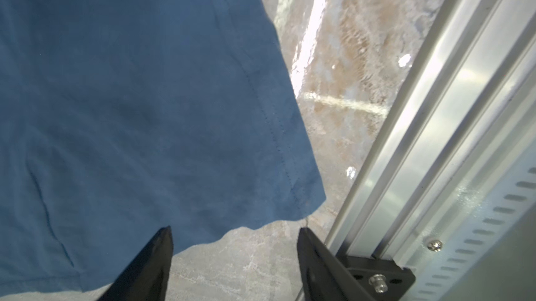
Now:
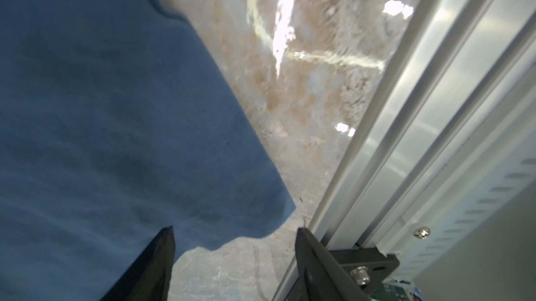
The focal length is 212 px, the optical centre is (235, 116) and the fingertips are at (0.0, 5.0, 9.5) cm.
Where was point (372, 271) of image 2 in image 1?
[390, 283]
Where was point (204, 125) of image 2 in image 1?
[271, 116]
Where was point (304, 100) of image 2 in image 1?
[340, 107]
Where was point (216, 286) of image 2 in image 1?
[244, 278]
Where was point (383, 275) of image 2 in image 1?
[402, 291]
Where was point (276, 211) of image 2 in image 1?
[311, 197]
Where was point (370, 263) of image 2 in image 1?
[387, 272]
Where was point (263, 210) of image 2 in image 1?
[301, 195]
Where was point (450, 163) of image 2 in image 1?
[454, 178]
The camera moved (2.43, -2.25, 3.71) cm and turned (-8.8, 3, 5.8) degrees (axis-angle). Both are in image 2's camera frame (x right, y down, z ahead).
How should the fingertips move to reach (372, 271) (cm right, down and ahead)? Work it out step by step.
Match in image 1: (390, 283)
Lens distortion: small
Without the rotation = (390, 283) rotated by (8.8, -3, -5.8) degrees = (373, 218)
Disparity in y = 218 − 271 = -53 px
Pixels from centre = 218 − 116 = 102 px
Depth = (focal length × move down − pixels from centre × move ahead) ÷ disparity = (212 × (-2.25) − 102 × 3.71) ÷ (-53) = (-477 − 378.42) ÷ (-53) = -855.42 ÷ (-53) = 16.1 cm
Right of the camera ≈ 10.4 cm
Down from the camera ≈ 11.1 cm
Offset = (right, down, depth) − fingertips = (10.4, 11.1, 16.1) − (0.0, 5.0, 9.5) = (10.4, 6.1, 6.6) cm
Between the fingers? no
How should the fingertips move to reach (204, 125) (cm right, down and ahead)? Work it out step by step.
Match in image 1: (271, 116)
Lens distortion: small
Without the rotation = (271, 116) rotated by (8.8, -3, -5.8) degrees = (258, 80)
Disparity in x = 258 − 204 = 54 px
Pixels from centre = 258 − 235 = 23 px
Depth = (focal length × move right − pixels from centre × move ahead) ÷ disparity = (212 × 2.43 − 23 × 3.71) ÷ 54 = (515.16 − 85.33) ÷ 54 = 429.83 ÷ 54 = 8.0 cm
Right of the camera = (x − centre x) × depth ÷ focal length = (204 − 235) × 8.0 ÷ 212 = -1.2 cm
Down from the camera = (y − centre y) × depth ÷ focal length = (125 − 116) × 8.0 ÷ 212 = 0.3 cm
Offset = (right, down, depth) − fingertips = (-1.2, 0.3, 8.0) − (0.0, 5.0, 9.5) = (-1.2, -4.7, -1.5) cm
Between the fingers? no
